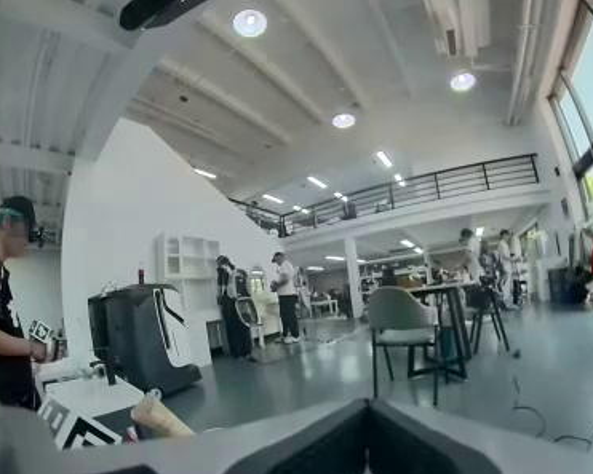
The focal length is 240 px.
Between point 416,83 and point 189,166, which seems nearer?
point 189,166

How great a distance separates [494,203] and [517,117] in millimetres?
2542

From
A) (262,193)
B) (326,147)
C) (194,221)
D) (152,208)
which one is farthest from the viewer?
(262,193)

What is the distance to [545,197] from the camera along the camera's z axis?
145.22 inches

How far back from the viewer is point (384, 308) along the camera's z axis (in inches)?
51.83

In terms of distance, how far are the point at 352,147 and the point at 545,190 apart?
553.8 cm

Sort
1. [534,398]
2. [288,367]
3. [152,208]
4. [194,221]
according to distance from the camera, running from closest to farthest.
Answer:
[534,398] < [288,367] < [152,208] < [194,221]

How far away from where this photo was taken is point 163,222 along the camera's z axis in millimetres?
3631

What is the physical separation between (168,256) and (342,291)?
211.26 inches

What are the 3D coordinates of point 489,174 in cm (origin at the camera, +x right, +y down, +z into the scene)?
(467.4, -180.8, 477.5)

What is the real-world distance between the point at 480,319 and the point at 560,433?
4.823 feet

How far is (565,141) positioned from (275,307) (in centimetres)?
707.9

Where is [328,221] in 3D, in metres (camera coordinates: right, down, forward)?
(1.002, -0.524, 7.789)

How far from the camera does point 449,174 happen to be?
5.450 m

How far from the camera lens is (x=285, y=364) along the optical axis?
2.726 m

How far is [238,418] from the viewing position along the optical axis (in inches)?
57.05

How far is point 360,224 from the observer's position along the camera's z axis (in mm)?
6516

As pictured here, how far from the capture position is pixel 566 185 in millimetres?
2797

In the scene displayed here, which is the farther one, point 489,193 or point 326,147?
point 326,147

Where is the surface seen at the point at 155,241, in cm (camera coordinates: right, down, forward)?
(-202.4, 1.8, 347.8)

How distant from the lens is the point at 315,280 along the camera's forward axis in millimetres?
8288

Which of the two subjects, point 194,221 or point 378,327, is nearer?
point 378,327

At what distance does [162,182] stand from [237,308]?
7.251 ft
